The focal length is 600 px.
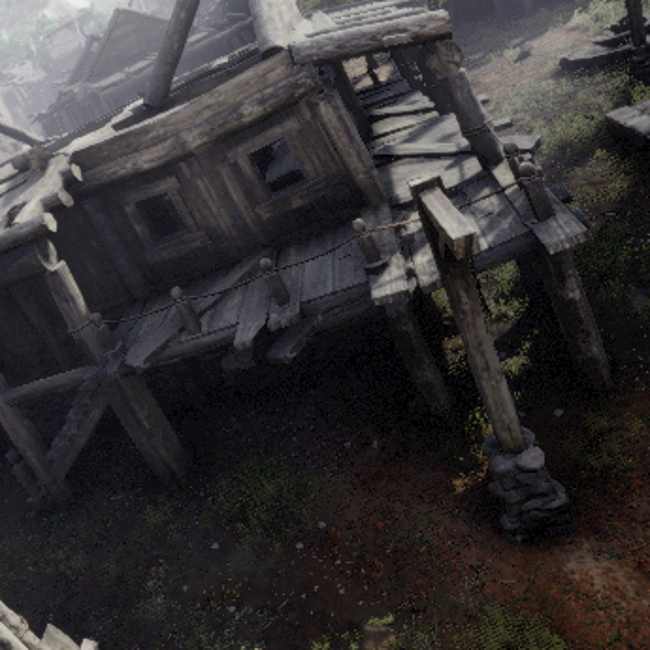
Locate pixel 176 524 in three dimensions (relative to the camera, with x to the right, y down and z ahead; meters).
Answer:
(-2.54, 3.32, 10.02)

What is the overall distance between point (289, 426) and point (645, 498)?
5.54m

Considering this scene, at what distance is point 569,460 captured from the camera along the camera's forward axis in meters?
9.04

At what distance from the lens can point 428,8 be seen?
43.0m

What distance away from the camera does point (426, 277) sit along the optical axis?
28.3 feet

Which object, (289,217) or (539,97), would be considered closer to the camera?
(289,217)

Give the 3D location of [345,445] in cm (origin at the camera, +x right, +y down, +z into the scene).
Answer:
(26, 200, 1051)

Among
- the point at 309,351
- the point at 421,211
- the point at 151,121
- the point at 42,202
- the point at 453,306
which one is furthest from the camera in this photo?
the point at 309,351

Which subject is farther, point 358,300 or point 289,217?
point 289,217

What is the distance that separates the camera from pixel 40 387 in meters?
10.0

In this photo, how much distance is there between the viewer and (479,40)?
3148cm

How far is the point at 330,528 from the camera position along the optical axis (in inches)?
362

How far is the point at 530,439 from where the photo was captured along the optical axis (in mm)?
7839

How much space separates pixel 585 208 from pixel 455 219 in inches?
416

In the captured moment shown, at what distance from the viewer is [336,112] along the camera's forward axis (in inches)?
389

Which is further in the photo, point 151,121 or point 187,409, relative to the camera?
point 187,409

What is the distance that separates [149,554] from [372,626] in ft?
12.8

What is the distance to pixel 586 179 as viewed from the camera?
15.6 meters

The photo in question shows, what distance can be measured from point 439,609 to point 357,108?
10.8m

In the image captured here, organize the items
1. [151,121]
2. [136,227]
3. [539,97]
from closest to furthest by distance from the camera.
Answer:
1. [151,121]
2. [136,227]
3. [539,97]

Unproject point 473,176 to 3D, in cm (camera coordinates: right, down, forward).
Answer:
(242, -255, 1059)

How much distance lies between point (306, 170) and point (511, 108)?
13.7m

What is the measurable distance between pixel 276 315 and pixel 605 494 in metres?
4.81
